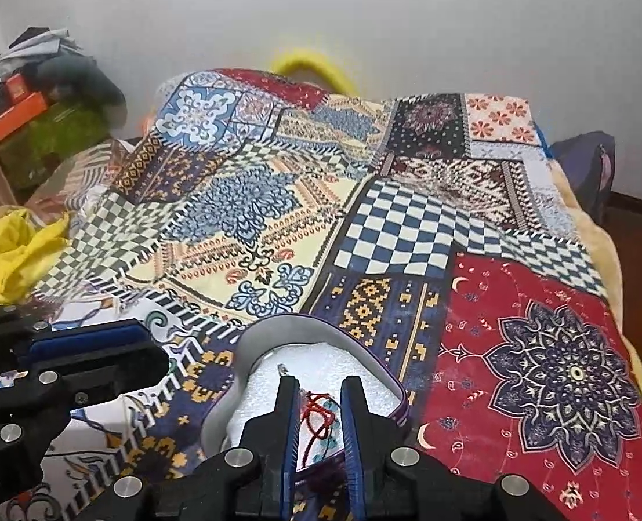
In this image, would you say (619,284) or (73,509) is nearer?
(73,509)

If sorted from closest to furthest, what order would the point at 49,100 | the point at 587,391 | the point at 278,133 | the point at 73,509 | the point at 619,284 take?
the point at 73,509, the point at 587,391, the point at 619,284, the point at 278,133, the point at 49,100

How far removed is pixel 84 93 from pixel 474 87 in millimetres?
1664

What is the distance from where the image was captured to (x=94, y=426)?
17.6 cm

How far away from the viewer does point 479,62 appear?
107.5cm

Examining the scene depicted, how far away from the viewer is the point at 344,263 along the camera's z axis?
0.895 feet

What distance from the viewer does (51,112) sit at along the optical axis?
114.3 cm

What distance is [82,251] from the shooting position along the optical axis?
0.425m

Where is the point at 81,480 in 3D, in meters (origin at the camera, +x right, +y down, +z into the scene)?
(-0.136, 0.120, 0.139)

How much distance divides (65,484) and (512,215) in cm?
48.1

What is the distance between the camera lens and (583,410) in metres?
0.149

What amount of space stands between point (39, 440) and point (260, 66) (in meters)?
1.467

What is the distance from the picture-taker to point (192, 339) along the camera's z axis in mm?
238

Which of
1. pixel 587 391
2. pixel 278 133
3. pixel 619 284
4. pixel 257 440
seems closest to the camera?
pixel 257 440

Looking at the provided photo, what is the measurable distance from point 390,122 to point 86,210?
61.6cm

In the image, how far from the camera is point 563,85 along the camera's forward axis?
1018mm

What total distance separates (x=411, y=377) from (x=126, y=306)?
212 millimetres

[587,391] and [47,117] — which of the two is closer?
[587,391]

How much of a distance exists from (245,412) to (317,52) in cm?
134.4

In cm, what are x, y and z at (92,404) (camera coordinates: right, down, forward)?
(-7.8, 4.7, 9.6)

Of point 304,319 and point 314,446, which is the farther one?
point 304,319

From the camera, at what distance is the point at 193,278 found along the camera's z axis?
0.267m

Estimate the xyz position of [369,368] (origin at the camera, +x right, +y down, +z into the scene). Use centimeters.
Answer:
(2.5, 5.5, 17.7)
